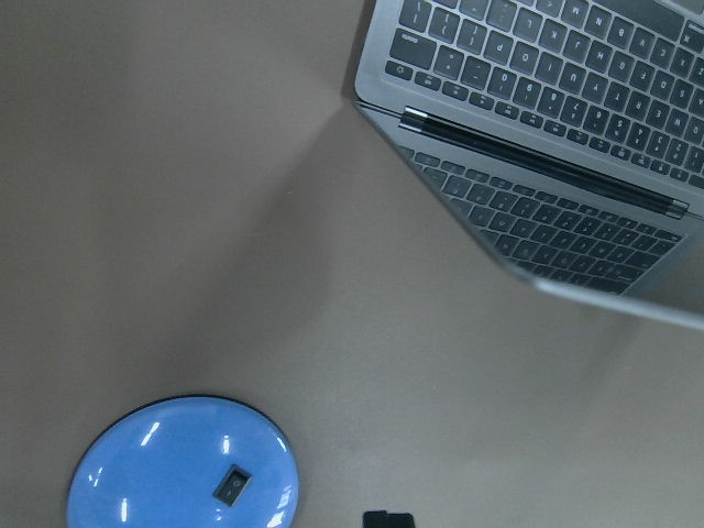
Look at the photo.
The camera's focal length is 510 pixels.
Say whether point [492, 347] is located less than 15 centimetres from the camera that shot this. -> No
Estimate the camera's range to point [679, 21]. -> About 34.1 centimetres
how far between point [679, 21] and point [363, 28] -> About 22.0 centimetres
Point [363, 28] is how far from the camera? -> About 29.6 centimetres
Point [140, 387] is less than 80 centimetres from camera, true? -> Yes
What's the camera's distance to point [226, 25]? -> About 27.7 centimetres
